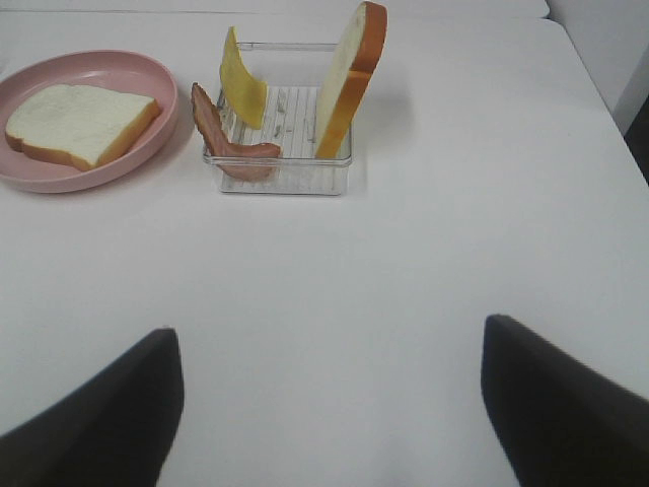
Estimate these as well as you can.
the plate at (114, 70) depth estimate:
58.3 centimeters
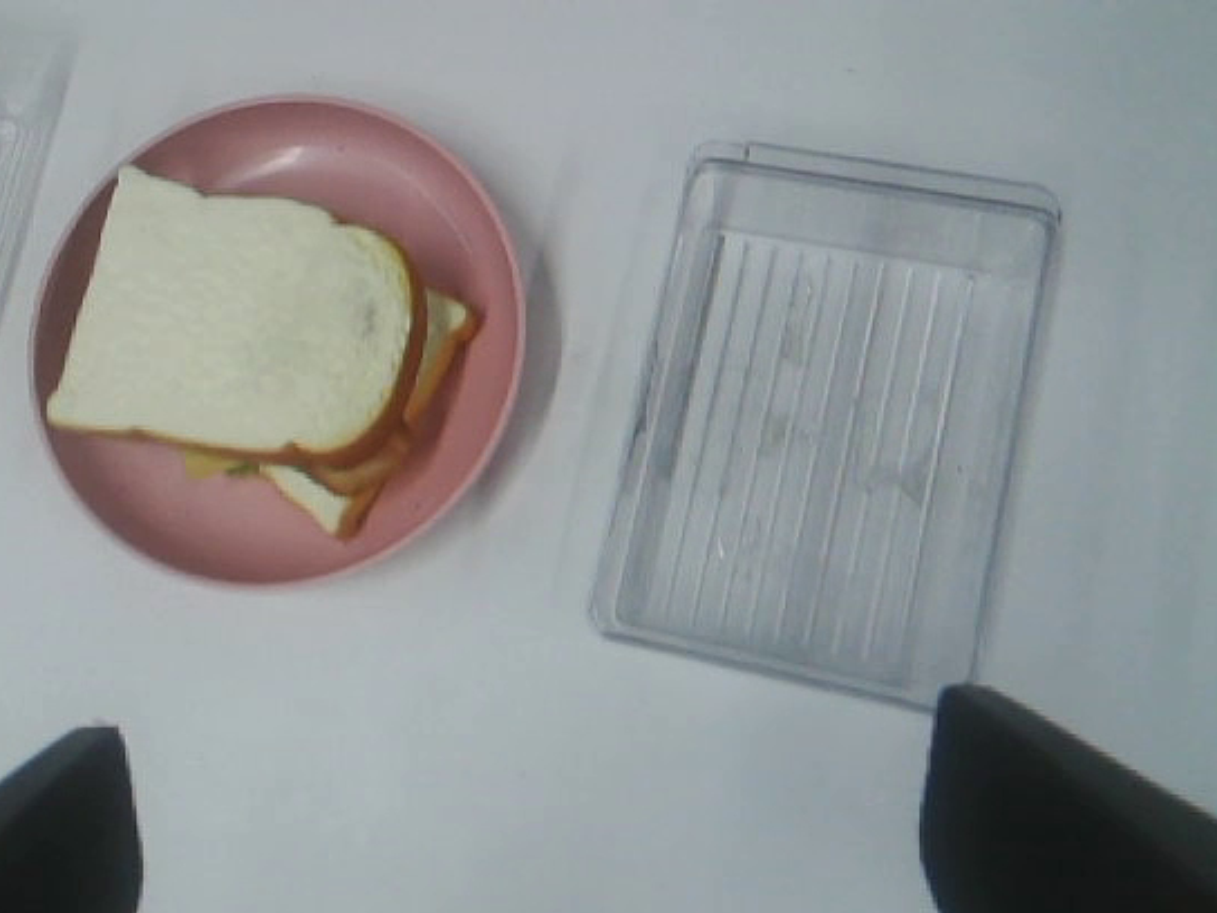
the plate at (345, 157) depth estimate:
47.2 centimeters
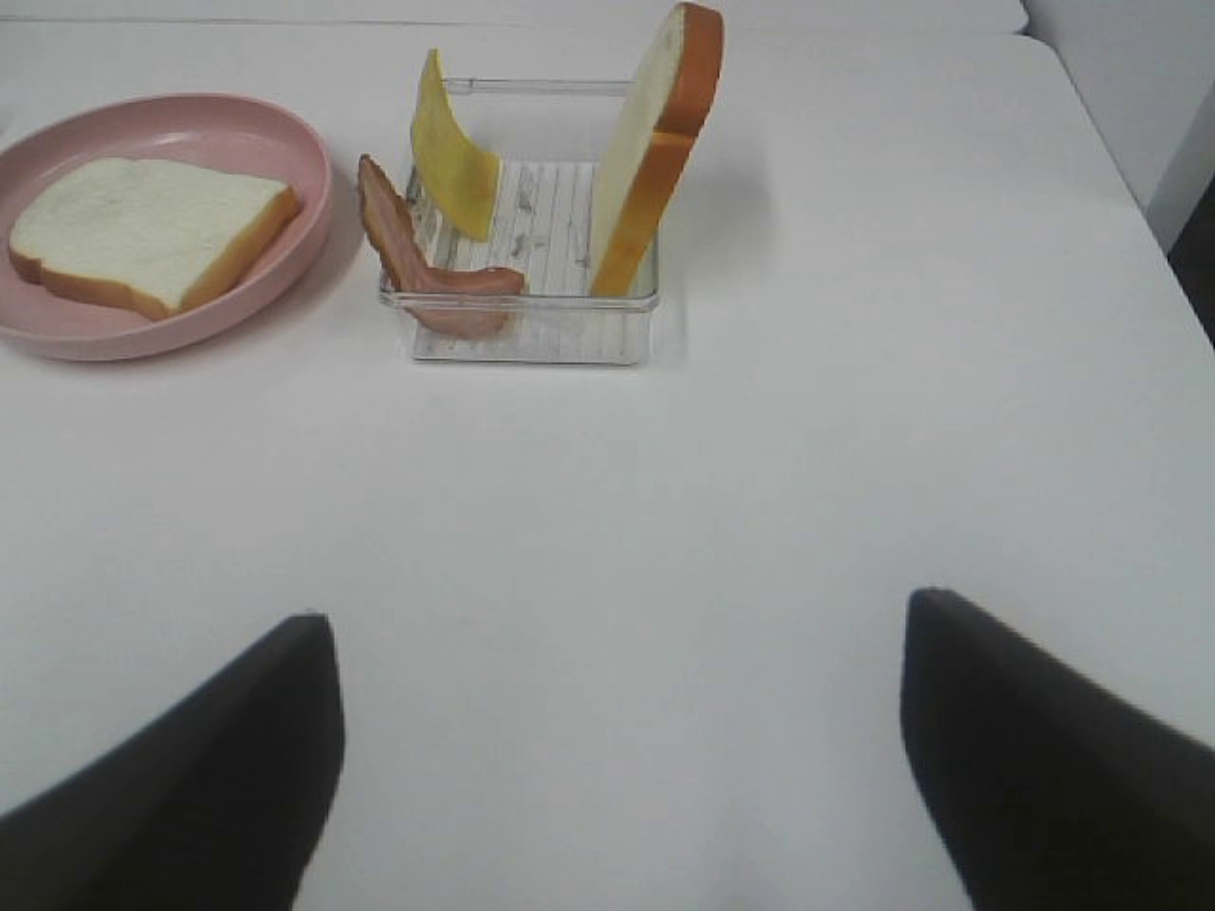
the slice at (149, 236) depth estimate:
50.2 centimeters
